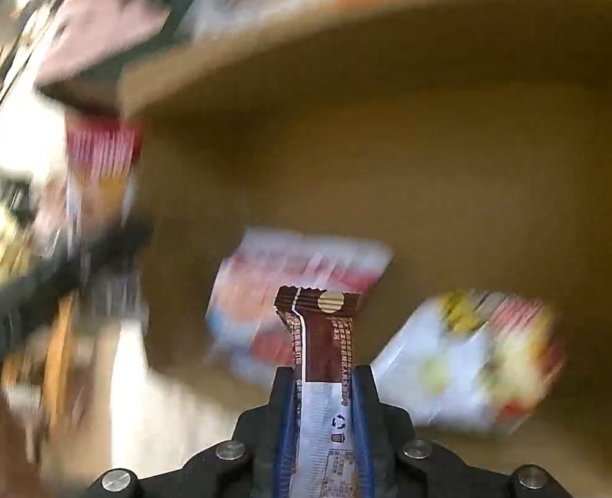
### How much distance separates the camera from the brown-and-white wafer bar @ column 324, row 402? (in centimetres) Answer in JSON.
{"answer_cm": 10.9}

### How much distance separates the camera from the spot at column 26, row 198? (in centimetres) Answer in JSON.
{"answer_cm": 186.8}

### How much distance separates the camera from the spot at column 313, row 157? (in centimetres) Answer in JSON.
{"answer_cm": 25.7}

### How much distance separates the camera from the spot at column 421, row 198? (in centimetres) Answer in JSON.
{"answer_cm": 21.6}

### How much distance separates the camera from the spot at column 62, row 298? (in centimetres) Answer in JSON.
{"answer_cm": 12.6}

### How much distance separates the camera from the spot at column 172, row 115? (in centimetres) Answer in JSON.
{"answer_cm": 23.3}

